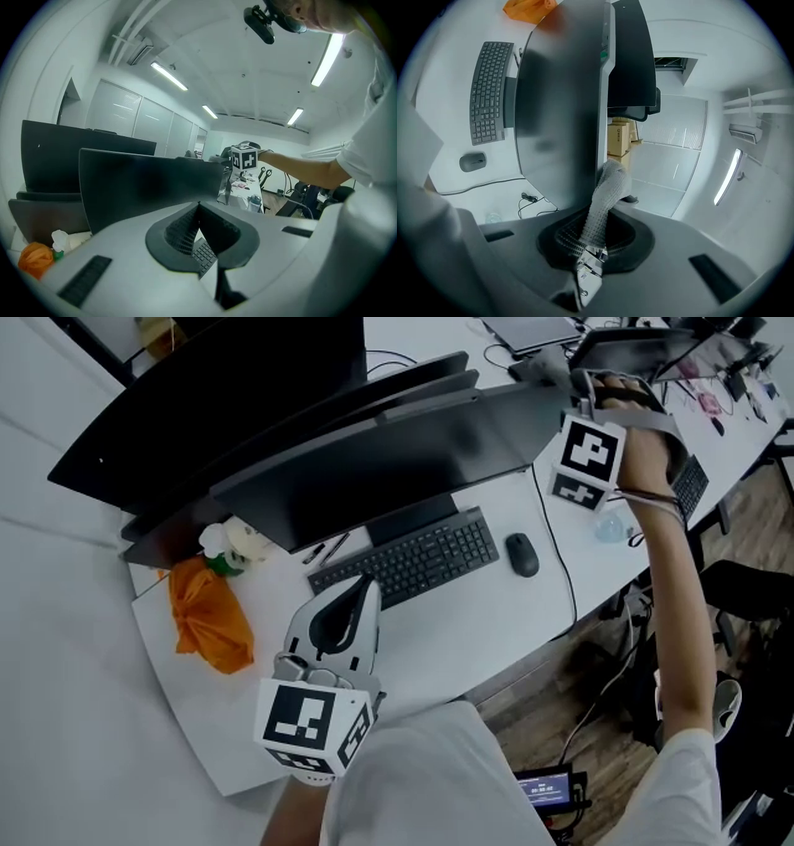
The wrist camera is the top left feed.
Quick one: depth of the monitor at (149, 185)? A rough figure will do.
The camera is 20 centimetres from the monitor at (149, 185).

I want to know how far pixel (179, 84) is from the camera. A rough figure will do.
That's 207 centimetres.

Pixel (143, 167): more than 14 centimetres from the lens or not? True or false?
true

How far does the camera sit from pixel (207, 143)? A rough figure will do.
About 528 centimetres.

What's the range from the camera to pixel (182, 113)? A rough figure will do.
Close to 340 centimetres.

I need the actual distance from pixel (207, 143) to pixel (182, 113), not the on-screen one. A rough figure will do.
Roughly 236 centimetres in a straight line.

